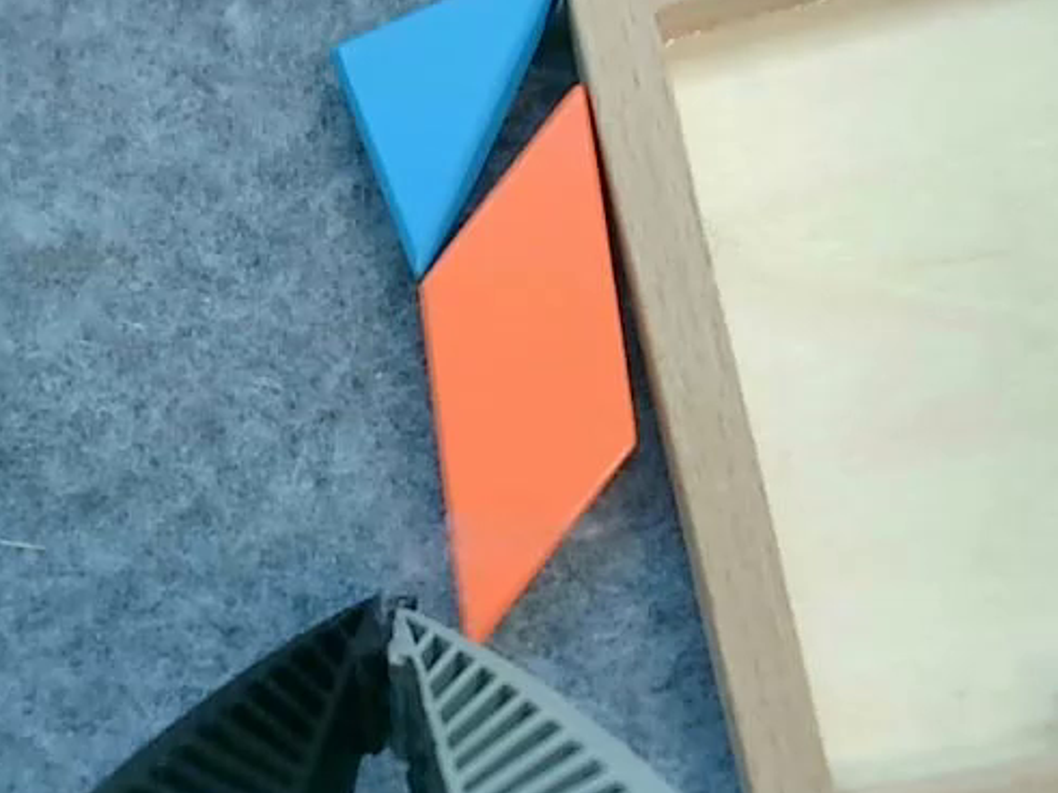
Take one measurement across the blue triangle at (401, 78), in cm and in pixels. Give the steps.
Actual size: about 2.4 cm
Edges: (336, 48), (500, 124)
Size in the image = sqrt((500 - 336)^2 + (124 - 48)^2) = 181 px
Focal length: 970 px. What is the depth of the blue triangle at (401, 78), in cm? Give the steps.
Distance = focal length * actual size / size in the image = 970 * 2.4 / 181 = 12.9 cm
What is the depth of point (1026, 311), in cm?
12.3
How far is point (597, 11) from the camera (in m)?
0.126
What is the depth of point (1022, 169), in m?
0.124
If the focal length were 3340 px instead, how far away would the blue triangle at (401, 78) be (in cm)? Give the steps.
Distance = focal length * actual size / size in the image = 3340 * 2.4 / 181 = 44.3 cm
